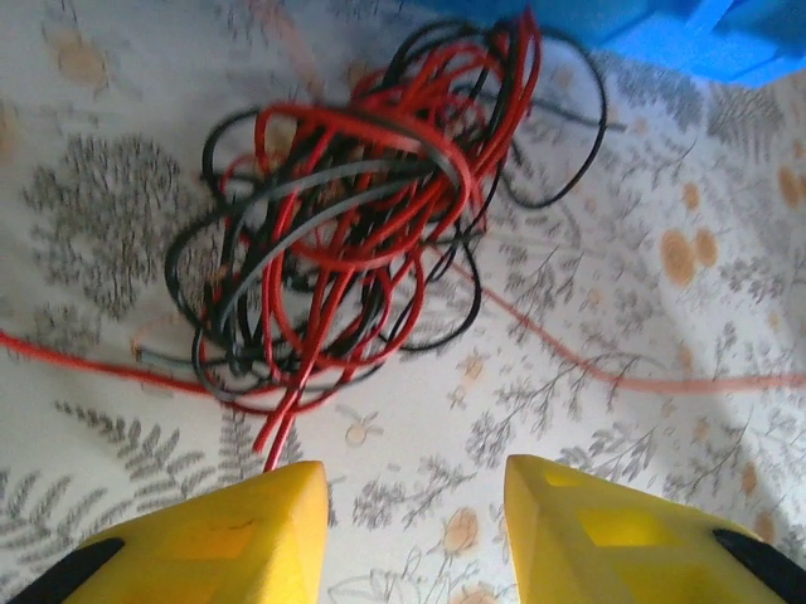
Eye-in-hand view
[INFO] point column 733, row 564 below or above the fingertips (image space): below
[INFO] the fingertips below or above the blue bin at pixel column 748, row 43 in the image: below
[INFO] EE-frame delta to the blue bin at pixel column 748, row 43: right 21 centimeters, up 9 centimeters, forward 27 centimeters
